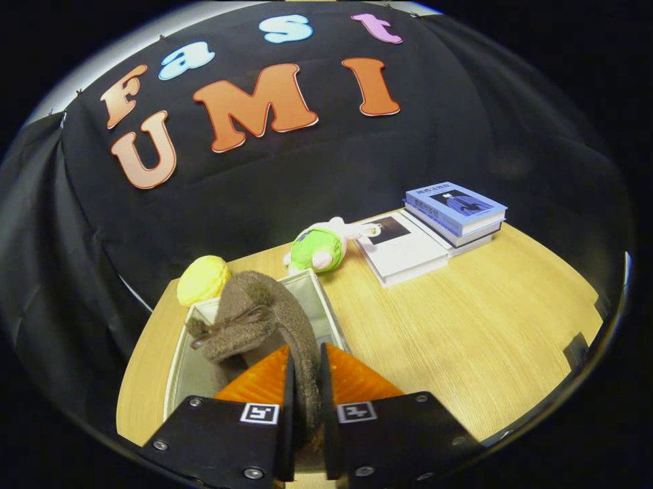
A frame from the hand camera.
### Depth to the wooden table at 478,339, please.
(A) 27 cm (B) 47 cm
A

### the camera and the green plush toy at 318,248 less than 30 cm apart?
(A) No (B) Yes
A

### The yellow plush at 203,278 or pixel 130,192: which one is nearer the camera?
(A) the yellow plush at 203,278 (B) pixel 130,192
A

